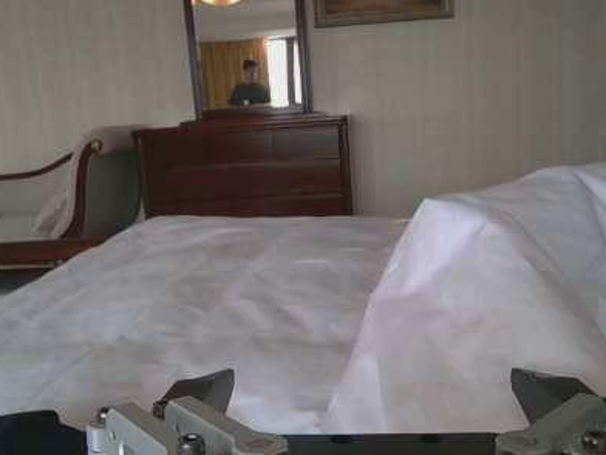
Would you say the point at x=297, y=225 lies more than 4 meters from where the camera is?
[A] No
[B] Yes
A
Determine the distance from the point at x=297, y=225 to the point at x=138, y=205.
[A] 2.32 meters
[B] 0.55 meters
[C] 0.88 meters
[D] 1.43 meters
A
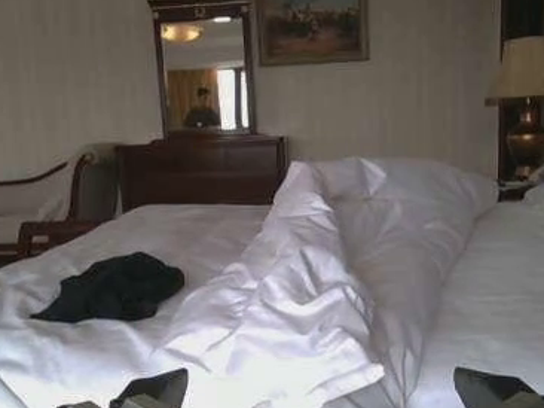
Would you say the point at x=381, y=188 lies more than 3 meters from where the camera is?
[A] Yes
[B] No
B
Determine the distance from the point at x=122, y=96 to the point at x=532, y=186.
[A] 0.66 meters
[B] 3.02 meters
[C] 0.31 meters
[D] 1.42 meters
B
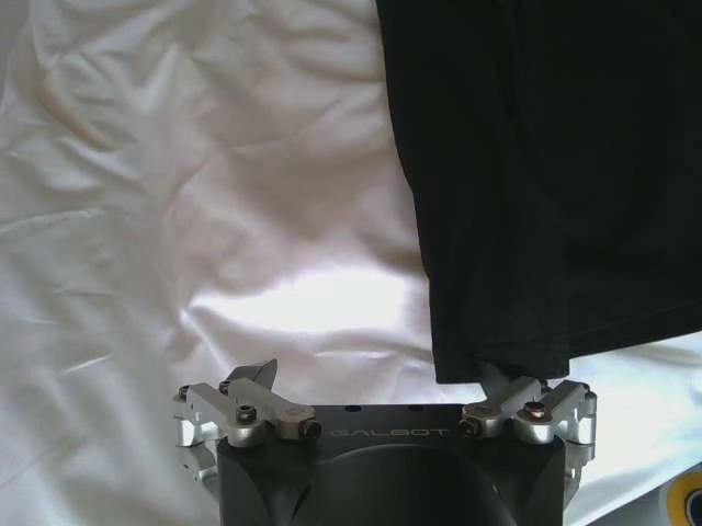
Would you say the point at x=606, y=57 lies more than 0.4 meters from where the camera is?
[A] Yes
[B] No
B
Determine the distance from the point at x=124, y=126 to the point at x=295, y=255.
[A] 0.47 meters
[B] 0.22 meters
B
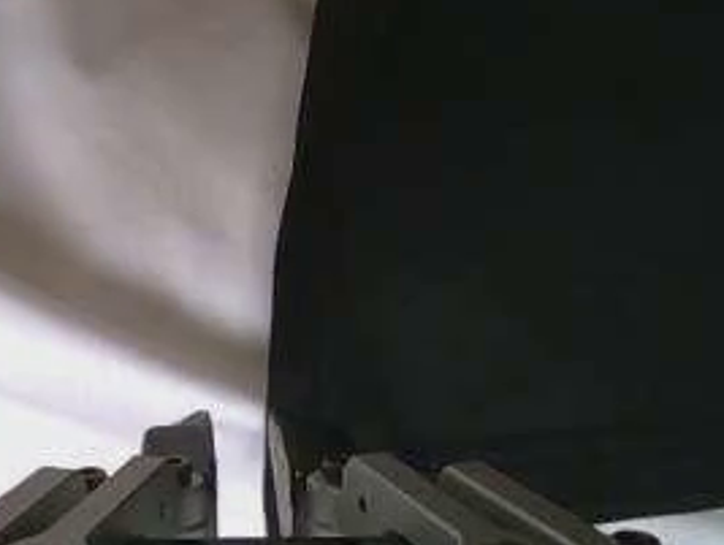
Would you say the point at x=264, y=305 lies more than 0.1 meters from where the camera is?
[A] No
[B] Yes
B
Determine the distance from the point at x=364, y=36 to the point at x=107, y=291.
[A] 0.05 meters
[B] 0.09 meters
B
